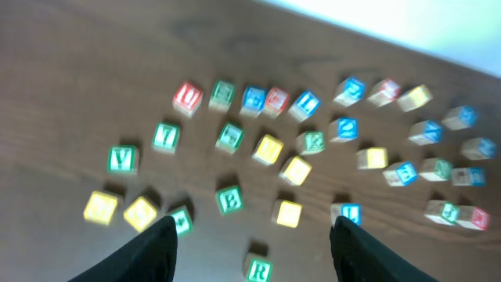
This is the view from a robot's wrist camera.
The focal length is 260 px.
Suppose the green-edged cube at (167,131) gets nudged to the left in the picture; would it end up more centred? no
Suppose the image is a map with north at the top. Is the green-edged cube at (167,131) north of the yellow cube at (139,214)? yes
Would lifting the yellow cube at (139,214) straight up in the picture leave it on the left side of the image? yes
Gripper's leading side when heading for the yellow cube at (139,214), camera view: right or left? left
